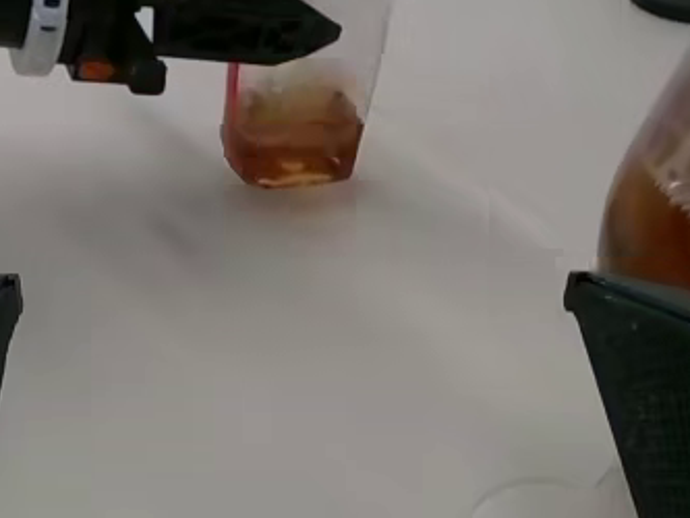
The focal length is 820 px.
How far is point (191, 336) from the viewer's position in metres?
0.287

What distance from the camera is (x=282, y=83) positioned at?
33.5cm

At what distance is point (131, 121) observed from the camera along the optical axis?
0.389 meters

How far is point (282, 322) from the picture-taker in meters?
0.302

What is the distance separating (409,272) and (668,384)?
0.813ft

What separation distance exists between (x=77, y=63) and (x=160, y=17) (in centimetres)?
3.7

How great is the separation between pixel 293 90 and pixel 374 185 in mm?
65

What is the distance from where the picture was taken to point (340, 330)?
0.999ft

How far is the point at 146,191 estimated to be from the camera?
34.7 centimetres

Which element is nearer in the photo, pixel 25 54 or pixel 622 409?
pixel 622 409

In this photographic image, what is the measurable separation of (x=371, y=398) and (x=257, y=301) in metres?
0.058

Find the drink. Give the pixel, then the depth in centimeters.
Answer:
[291,152], 35.7 centimeters

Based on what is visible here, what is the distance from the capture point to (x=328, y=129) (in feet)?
1.171

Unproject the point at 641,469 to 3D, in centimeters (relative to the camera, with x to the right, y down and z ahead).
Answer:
(3.2, 2.3, 9.6)

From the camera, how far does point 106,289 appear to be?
29.8 cm

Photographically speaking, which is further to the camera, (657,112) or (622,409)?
(657,112)

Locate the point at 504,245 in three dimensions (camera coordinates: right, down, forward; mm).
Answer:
(66, -6, 362)

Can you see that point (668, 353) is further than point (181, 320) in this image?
No
